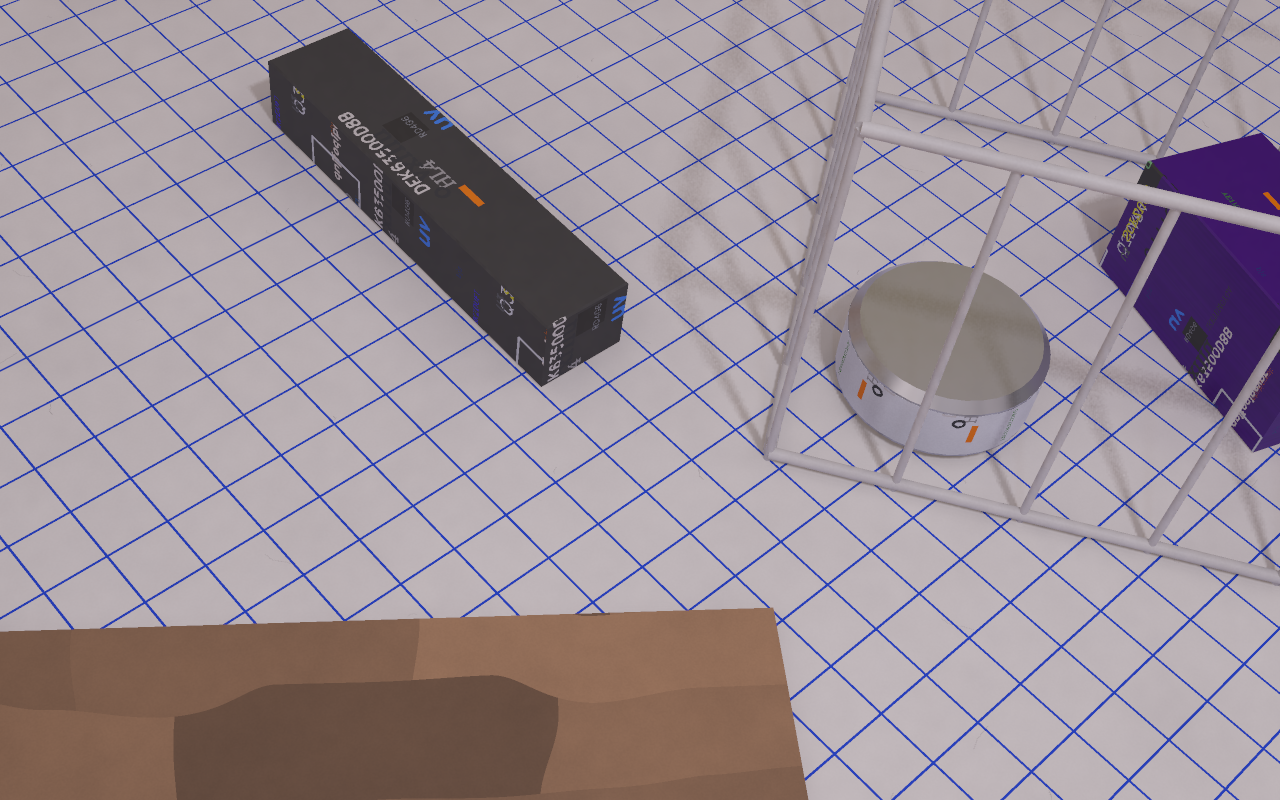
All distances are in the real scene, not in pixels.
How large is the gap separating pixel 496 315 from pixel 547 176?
0.107 meters

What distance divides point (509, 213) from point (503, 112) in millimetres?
113

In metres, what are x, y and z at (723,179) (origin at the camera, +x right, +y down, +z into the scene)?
(0.039, -0.103, 0.763)

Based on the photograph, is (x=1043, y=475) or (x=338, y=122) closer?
(x=1043, y=475)

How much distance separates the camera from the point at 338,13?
0.809 meters

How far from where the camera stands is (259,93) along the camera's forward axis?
765mm

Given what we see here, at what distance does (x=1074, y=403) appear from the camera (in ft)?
1.960

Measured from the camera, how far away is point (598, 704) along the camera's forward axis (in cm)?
57.7

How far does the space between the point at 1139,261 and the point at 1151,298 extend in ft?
0.057

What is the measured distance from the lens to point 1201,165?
0.706 m

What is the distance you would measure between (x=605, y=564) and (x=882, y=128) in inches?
7.87

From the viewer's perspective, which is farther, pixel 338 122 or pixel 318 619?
pixel 338 122

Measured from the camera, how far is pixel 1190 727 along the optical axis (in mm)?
602

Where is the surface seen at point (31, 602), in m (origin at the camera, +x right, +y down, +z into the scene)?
(-0.217, 0.072, 0.581)

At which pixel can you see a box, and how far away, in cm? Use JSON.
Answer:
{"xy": [448, 206], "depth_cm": 67.9}

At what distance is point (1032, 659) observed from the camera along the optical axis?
61.3cm

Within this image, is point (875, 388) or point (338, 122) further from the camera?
point (338, 122)

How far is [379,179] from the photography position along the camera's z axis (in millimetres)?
695
